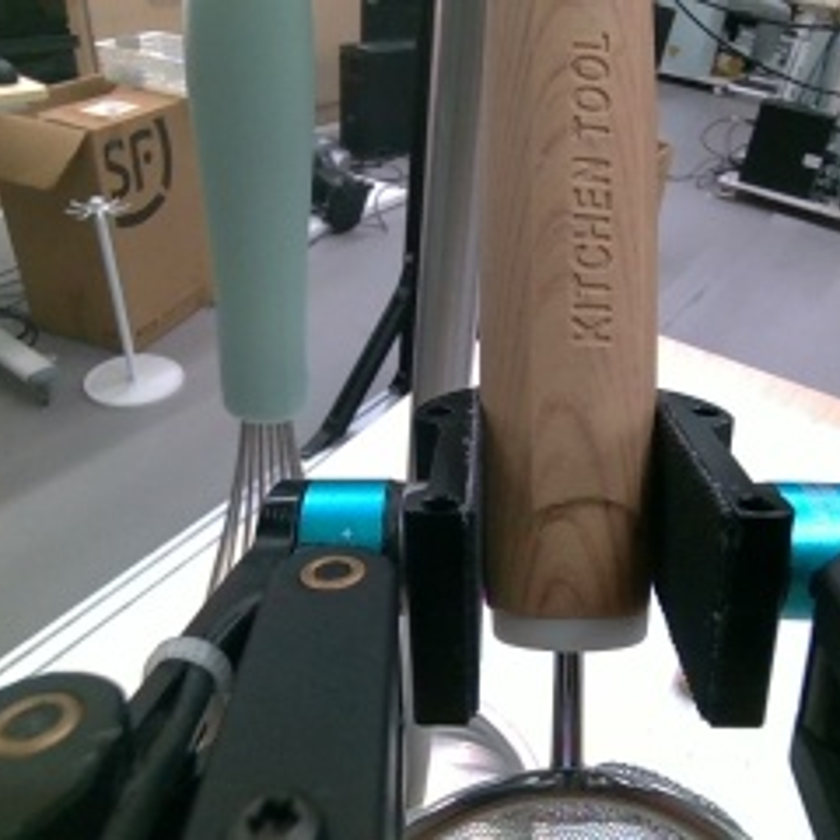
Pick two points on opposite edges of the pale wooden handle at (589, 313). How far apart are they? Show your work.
True size: about 2.4 cm
Edges: (481, 313), (656, 313)
Size in pixels = 656 - 481 = 175 px
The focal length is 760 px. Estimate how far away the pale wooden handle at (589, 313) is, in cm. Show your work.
Distance from the camera = focal length * true size / size in pixels = 760 * 2.4 / 175 = 10.4 cm
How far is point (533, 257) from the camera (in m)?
0.097
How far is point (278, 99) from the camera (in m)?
0.152
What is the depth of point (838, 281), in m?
2.433
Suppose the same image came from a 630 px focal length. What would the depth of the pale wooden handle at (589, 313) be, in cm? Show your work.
Distance from the camera = focal length * true size / size in pixels = 630 * 2.4 / 175 = 8.6 cm
